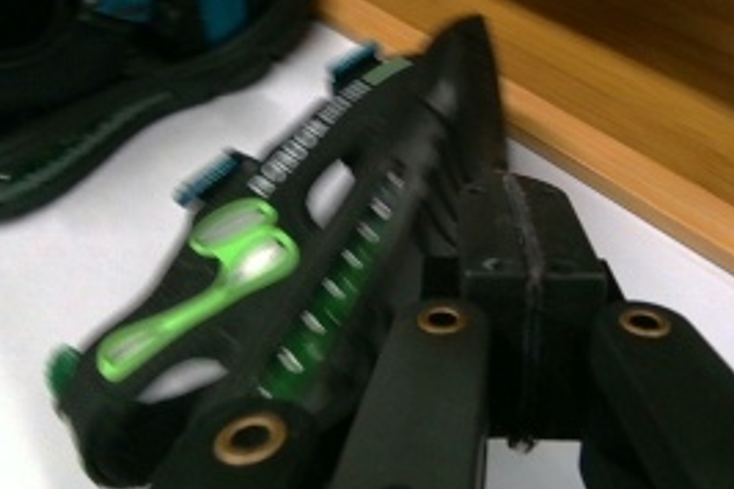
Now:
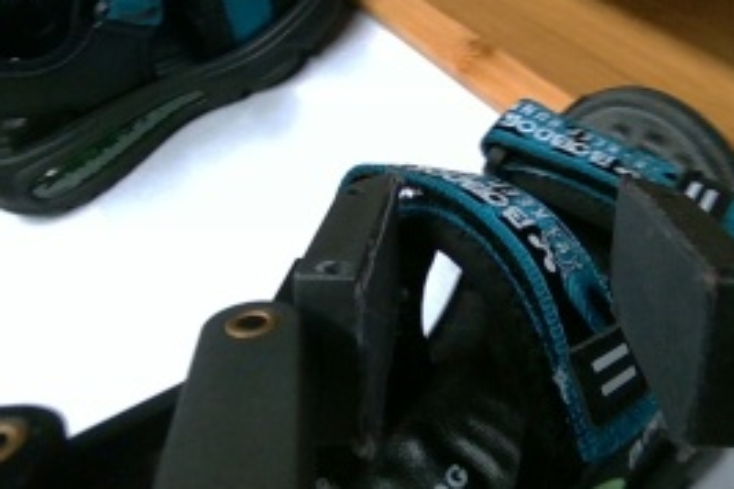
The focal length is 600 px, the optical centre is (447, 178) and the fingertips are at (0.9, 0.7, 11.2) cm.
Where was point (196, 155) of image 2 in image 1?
[166, 156]
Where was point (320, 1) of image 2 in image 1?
[288, 8]
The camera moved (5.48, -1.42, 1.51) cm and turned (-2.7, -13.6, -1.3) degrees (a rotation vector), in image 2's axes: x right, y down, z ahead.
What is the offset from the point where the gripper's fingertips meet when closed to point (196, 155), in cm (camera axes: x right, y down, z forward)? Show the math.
Match in image 1: (166, 156)
Lens distortion: small
Corrected for the turn = (166, 156) rotated by (2.7, 13.6, 1.3) degrees = (325, 126)
Parallax in x = 325 - 196 = 129 px
Pixels from centre = 325 - 447 = -122 px
Depth = (focal length * move right - pixels from centre * move ahead) / parallax = (600 * 5.48 - (-122) * 1.51) / 129 = (3288 - (-184.22)) / 129 = 3472.22 / 129 = 26.9 cm
Right of the camera = (x - centre x) * depth / focal length = (196 - 447) * 26.9 / 600 = -11.3 cm
Down from the camera = (y - centre y) * depth / focal length = (155 - 178) * 26.9 / 600 = -1.0 cm
Offset = (right, down, depth) - fingertips = (-11.3, -1.0, 26.9) - (0.9, 0.7, 11.2) = (-12.2, -1.7, 15.7) cm
Would closing now pinch that exact spot? no
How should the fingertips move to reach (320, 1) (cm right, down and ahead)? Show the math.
Match in image 1: (288, 8)
Lens distortion: small
Corrected for the turn = (288, 8) rotated by (2.7, 13.6, 1.3) degrees = (437, -19)
Parallax in x = 437 - 320 = 117 px
Pixels from centre = 437 - 447 = -10 px
Depth = (focal length * move right - pixels from centre * move ahead) / parallax = (600 * 5.48 - (-10) * 1.51) / 117 = (3288 - (-15.1)) / 117 = 3303.1 / 117 = 28.2 cm
Right of the camera = (x - centre x) * depth / focal length = (320 - 447) * 28.2 / 600 = -6.0 cm
Down from the camera = (y - centre y) * depth / focal length = (1 - 178) * 28.2 / 600 = -8.3 cm
Offset = (right, down, depth) - fingertips = (-6.0, -8.3, 28.2) - (0.9, 0.7, 11.2) = (-6.9, -9.0, 17.0) cm
Would closing now pinch that exact spot? no
